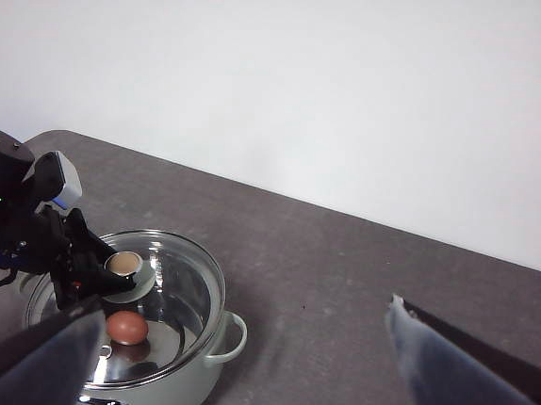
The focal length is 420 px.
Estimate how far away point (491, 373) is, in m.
0.09
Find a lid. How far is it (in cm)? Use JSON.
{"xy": [178, 278], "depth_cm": 60.6}
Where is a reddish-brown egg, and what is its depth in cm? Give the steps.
Position in the image: (127, 327)
Endpoints: (127, 311), (127, 345)
Apparent size = 345 - 311 = 34 px
Actual size ≈ 4.3 cm
Distance = focal length * actual size / apparent size = 420 * 4.3 / 34 = 53.1 cm
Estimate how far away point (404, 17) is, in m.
0.67
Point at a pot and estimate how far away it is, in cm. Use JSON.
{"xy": [173, 396], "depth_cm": 48.2}
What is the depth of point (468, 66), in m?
0.67
